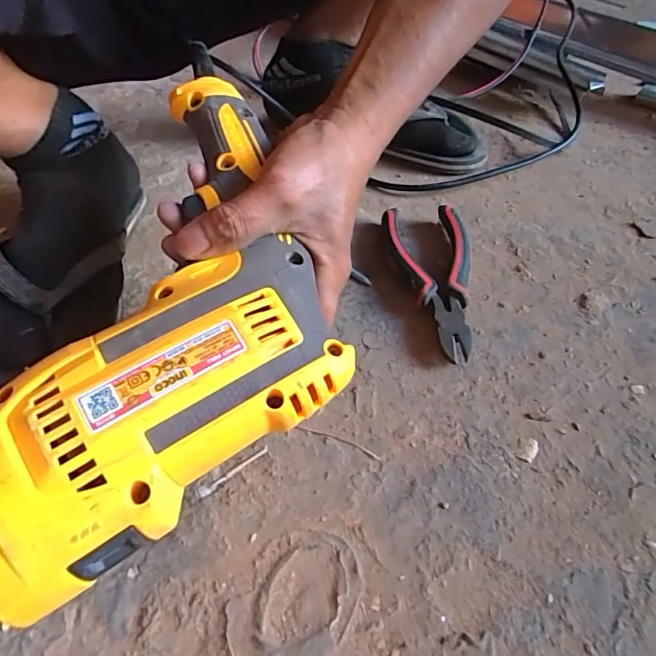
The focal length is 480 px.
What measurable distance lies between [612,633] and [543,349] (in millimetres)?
159

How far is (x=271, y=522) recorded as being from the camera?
259 millimetres

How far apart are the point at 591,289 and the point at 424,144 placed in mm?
216

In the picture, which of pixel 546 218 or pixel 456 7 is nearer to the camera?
pixel 456 7

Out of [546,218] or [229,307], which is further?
[546,218]

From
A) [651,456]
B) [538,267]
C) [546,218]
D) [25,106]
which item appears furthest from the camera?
[546,218]

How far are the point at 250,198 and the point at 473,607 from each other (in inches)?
8.44

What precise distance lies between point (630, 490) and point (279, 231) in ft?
0.751

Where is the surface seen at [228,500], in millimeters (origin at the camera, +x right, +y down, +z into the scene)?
(-49, 87, 270)

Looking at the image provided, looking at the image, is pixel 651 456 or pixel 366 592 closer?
pixel 366 592

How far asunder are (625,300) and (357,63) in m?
0.252

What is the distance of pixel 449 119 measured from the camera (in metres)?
0.462

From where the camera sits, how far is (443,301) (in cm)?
33.2

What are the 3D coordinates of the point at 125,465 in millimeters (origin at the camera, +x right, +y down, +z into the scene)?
(-75, 51, 204)

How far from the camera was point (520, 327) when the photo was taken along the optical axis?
0.326 m

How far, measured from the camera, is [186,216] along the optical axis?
266mm

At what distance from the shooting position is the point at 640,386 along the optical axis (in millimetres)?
283

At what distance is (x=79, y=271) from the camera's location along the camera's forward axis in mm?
342

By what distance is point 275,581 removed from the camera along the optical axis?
0.238m

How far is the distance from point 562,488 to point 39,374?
25.1 cm

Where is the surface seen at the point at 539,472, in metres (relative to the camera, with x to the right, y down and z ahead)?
(0.117, 0.078, 0.259)

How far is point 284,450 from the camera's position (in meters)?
0.287

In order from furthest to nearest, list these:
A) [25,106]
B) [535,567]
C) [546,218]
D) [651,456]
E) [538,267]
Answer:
[546,218] > [538,267] > [25,106] > [651,456] > [535,567]
